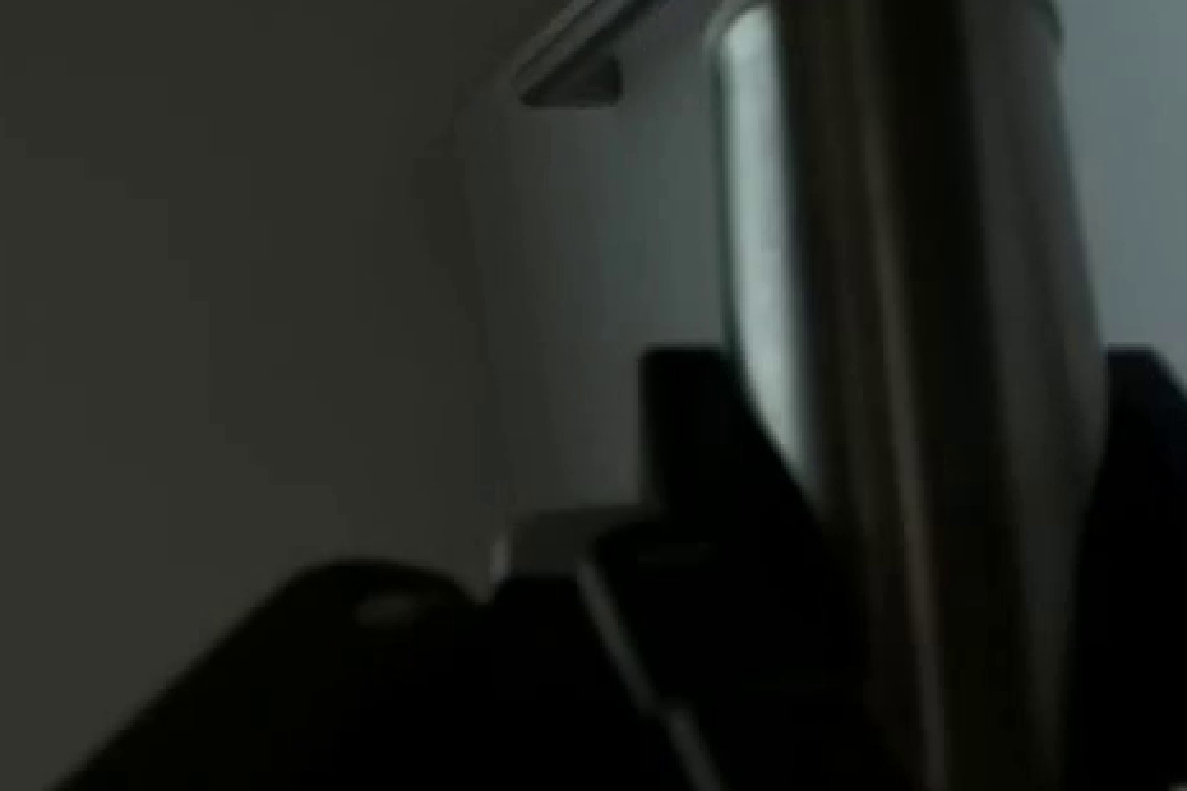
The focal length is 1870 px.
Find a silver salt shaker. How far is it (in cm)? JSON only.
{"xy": [917, 236], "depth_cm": 14.1}
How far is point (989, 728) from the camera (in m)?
0.125
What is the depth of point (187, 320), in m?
0.724
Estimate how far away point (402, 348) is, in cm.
75.4
